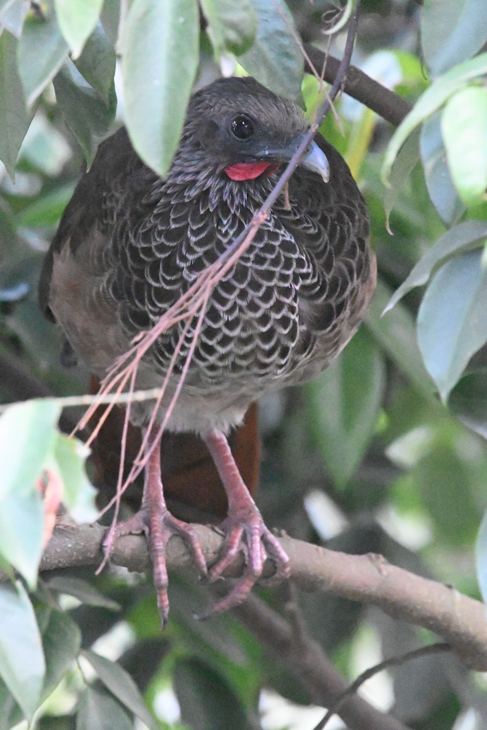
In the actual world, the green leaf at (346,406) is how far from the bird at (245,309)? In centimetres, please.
10.4 centimetres
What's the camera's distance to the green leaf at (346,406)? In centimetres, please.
76.8 centimetres
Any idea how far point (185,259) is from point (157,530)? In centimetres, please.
13.9 centimetres
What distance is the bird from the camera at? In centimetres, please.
69.3 centimetres
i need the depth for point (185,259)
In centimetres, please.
69.1 centimetres
